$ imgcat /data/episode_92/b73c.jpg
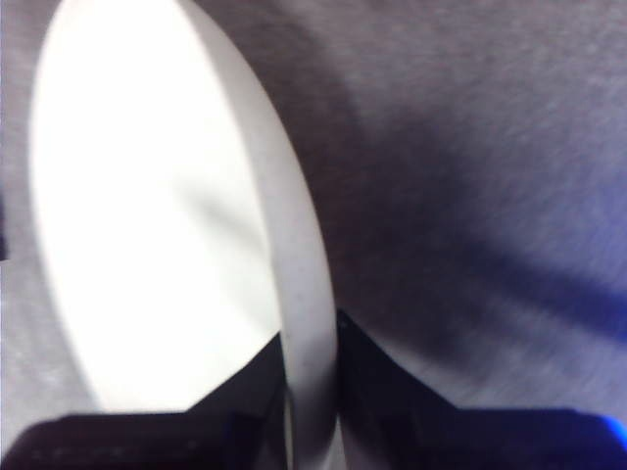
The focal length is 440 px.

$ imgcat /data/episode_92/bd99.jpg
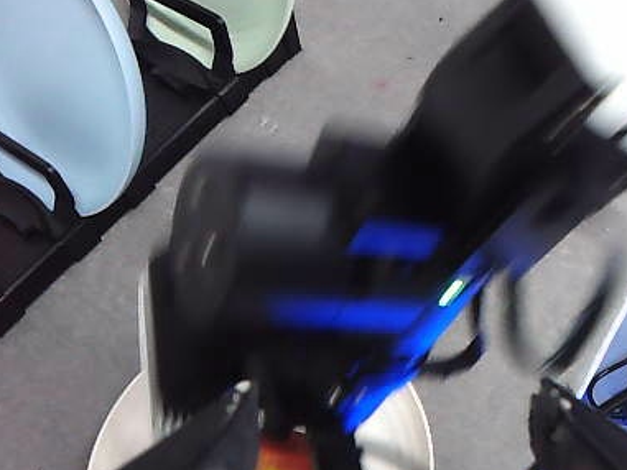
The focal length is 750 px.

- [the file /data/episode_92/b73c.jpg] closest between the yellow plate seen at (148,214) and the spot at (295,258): The spot at (295,258).
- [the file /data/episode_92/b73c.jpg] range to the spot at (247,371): 0.093 metres.
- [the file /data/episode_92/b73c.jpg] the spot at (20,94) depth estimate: 0.252 metres.
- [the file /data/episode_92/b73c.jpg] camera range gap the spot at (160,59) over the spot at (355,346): 0.053 metres.
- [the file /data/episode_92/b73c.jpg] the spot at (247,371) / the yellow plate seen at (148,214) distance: 0.133 metres.
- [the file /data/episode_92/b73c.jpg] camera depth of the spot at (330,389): 0.102 metres.
